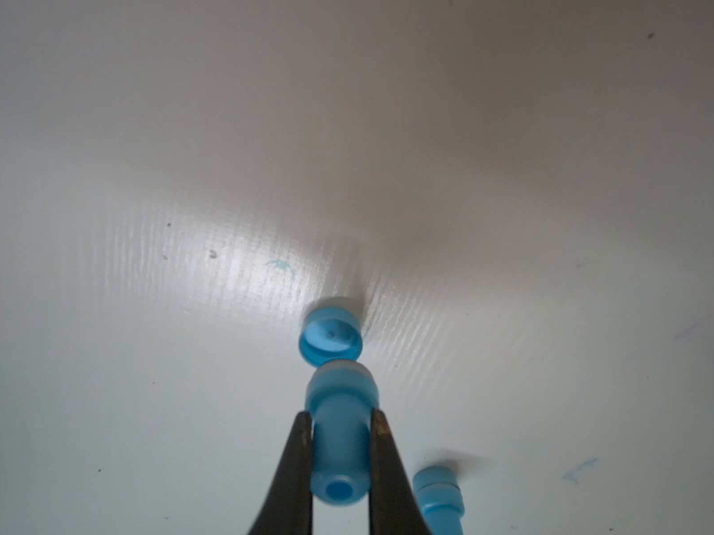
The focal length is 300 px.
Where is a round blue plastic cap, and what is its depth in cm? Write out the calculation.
Position in the image: (331, 340)
Edge pixels: (299, 341), (359, 330)
Size in the image = sqrt((359 - 299)^2 + (341 - 330)^2) = 61 px
True size ≈ 2.4 cm
Depth = focal length * true size / size in the image = 300 * 2.4 / 61 = 11.8 cm
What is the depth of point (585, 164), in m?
0.103
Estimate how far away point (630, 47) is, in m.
0.089
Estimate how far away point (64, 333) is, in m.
0.120
